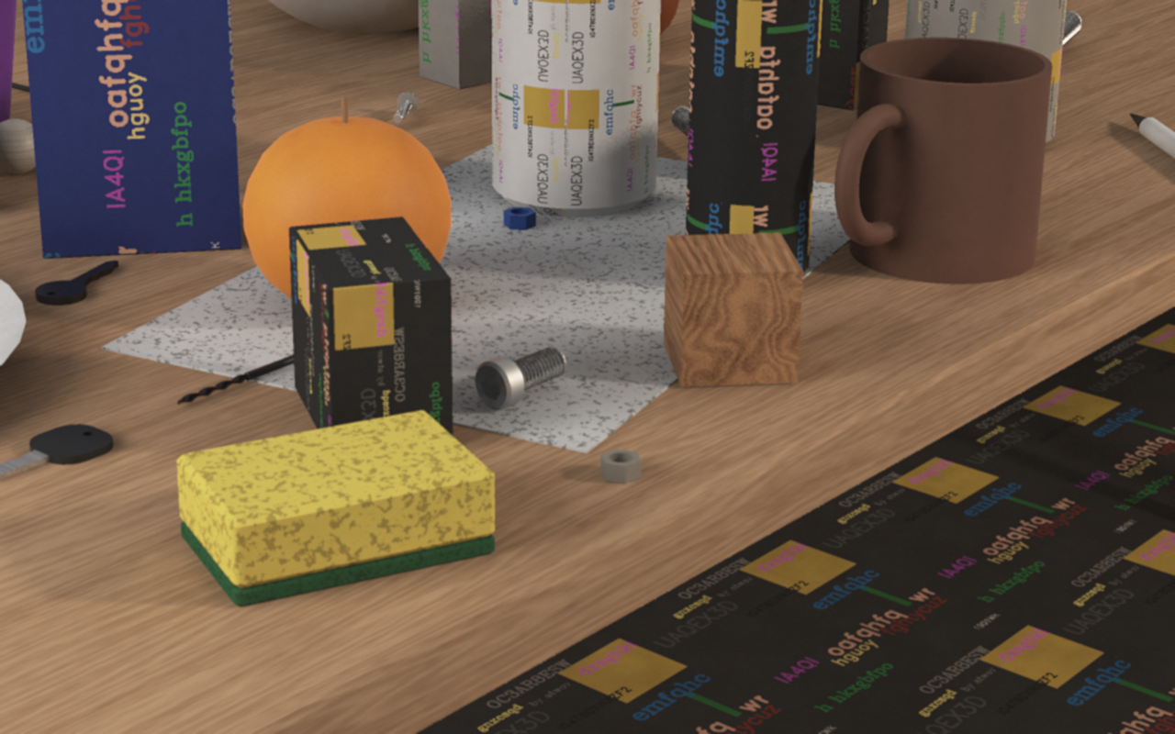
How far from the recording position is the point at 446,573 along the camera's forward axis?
2.403ft

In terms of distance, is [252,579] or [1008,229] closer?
[252,579]

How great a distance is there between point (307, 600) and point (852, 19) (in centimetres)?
60.9

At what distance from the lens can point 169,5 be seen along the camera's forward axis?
0.97 meters

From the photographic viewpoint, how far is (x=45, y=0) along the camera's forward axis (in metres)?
0.96

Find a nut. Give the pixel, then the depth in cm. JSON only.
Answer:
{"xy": [621, 466], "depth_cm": 79.4}

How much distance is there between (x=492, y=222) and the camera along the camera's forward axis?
3.458ft

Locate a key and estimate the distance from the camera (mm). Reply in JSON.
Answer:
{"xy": [72, 287], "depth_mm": 961}

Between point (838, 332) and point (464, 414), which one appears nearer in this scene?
point (464, 414)

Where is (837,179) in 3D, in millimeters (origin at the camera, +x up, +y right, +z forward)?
(77, 103, 955)

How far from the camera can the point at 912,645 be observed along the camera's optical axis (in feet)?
6.75

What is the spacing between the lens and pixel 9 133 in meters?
1.10

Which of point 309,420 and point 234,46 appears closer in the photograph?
point 309,420

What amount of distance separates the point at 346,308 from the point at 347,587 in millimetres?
111

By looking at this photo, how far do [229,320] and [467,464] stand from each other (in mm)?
228

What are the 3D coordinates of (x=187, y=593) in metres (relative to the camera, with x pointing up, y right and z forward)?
(-0.070, -0.124, 0.719)

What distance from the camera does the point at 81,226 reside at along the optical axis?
1001 millimetres

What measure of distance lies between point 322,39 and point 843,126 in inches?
13.23

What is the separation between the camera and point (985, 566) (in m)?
2.20
